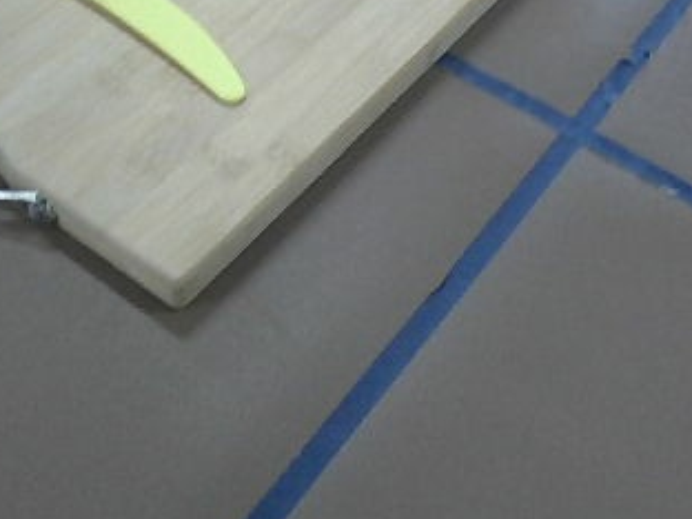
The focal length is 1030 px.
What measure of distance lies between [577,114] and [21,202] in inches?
8.87

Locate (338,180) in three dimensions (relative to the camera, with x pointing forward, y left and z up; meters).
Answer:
(0.402, 0.003, 0.031)

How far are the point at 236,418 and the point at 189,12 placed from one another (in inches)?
7.00

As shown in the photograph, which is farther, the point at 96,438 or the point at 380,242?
the point at 380,242

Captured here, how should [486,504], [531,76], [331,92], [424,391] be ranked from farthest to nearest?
[531,76] → [331,92] → [424,391] → [486,504]

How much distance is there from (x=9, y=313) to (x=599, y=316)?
0.209 m

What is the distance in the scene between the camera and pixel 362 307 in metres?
0.370

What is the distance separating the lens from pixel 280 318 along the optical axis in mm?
366

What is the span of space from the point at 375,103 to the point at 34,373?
0.167 m

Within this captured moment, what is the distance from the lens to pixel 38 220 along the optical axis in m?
0.376

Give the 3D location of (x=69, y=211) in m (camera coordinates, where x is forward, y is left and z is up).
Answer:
(0.372, 0.099, 0.017)

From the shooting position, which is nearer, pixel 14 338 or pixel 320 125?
pixel 14 338

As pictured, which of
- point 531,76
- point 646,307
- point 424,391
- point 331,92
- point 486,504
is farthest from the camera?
point 531,76

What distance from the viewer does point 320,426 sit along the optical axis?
342mm

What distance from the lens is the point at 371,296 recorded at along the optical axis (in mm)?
374

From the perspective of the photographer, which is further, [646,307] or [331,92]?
[331,92]

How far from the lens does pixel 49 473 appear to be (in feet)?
1.075

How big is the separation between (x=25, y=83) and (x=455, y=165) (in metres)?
0.170

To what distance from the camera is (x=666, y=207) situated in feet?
1.328

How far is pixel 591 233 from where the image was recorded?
395 millimetres

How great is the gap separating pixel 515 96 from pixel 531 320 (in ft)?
0.364

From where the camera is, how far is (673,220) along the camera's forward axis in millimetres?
401

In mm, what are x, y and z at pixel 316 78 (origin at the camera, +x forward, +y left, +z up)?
(410, 12, 72)
